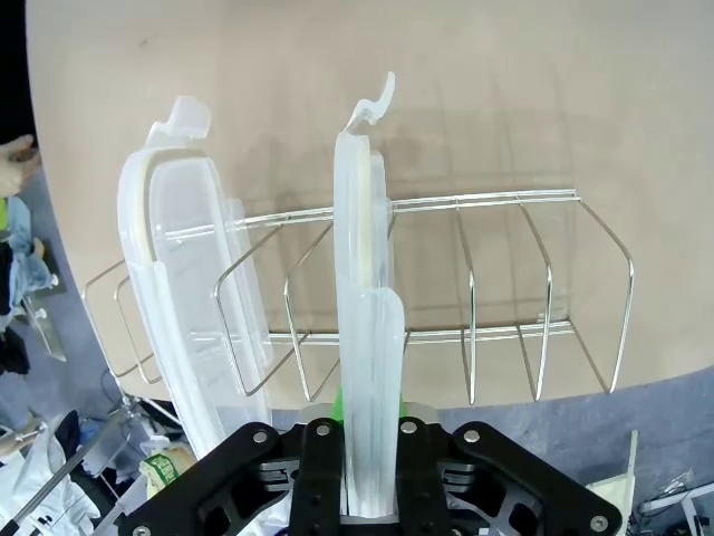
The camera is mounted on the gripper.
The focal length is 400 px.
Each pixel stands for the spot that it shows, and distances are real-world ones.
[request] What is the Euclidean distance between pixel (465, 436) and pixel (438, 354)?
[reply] Just about 181 millimeters.
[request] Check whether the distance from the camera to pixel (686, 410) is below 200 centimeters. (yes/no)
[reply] Yes
